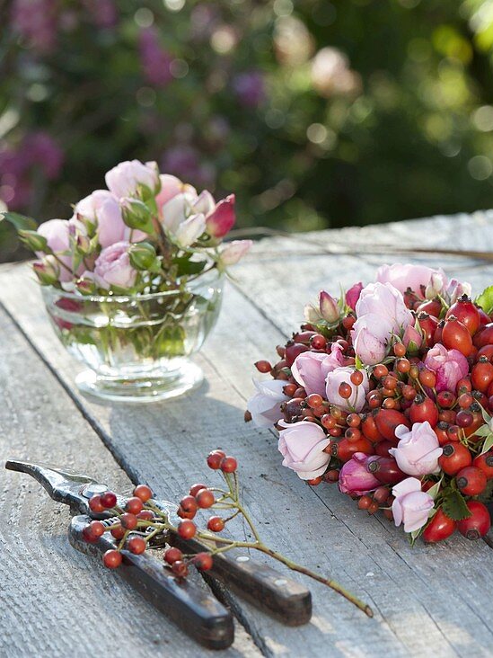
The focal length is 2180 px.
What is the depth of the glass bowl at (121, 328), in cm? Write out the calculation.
Opposite edges: (40, 291), (223, 291)
Real span across the view ≈ 10.3 cm
Span in the image = 223 - 40 = 183 px
Distance = focal length * real span / span in the image = 2180 * 10.3 / 183 = 122.7 cm
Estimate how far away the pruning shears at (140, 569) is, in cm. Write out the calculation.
Opposite edges: (5, 467), (309, 621)
Real span across the view ≈ 16.2 cm
Span in the image = sqrt((309 - 5)^2 + (621 - 467)^2) = 341 px
Distance = focal length * real span / span in the image = 2180 * 16.2 / 341 = 103.6 cm
